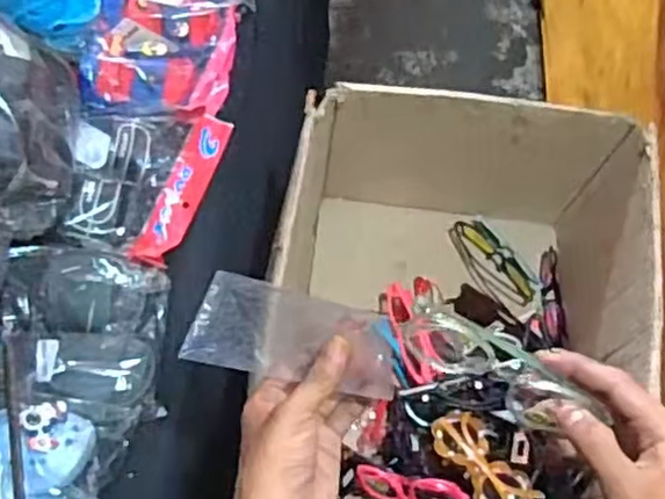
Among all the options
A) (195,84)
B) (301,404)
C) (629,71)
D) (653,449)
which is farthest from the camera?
(629,71)

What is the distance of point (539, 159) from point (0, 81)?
593 mm

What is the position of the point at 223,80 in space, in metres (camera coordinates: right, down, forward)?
(-0.132, -0.202, 0.898)

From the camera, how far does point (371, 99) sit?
83.9 centimetres

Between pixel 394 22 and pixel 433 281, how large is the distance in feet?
3.285

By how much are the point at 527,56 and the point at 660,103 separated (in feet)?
2.453

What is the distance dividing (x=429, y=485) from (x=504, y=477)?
3.06 inches

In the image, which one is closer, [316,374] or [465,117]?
[316,374]

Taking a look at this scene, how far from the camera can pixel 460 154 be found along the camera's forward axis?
922mm

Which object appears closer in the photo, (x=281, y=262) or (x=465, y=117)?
(x=281, y=262)

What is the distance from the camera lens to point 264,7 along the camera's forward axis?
970 millimetres

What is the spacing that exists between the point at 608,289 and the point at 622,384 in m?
0.449

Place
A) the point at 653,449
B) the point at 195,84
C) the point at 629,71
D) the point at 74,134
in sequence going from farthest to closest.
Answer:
1. the point at 629,71
2. the point at 195,84
3. the point at 74,134
4. the point at 653,449

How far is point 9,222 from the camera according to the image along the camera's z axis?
2.427ft

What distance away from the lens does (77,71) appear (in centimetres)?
81.8

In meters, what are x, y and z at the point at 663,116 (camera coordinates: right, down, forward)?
(0.451, -0.181, 1.058)

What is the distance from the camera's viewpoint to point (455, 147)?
910 mm

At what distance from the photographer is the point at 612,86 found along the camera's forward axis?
1.248 metres

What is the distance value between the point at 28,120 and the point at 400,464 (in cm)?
54.4

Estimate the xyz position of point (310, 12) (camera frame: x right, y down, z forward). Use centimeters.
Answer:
(-3.9, -40.4, 128.8)

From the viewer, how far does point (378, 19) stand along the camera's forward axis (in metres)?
1.802

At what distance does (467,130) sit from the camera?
87.8cm

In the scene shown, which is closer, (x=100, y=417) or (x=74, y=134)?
(x=100, y=417)
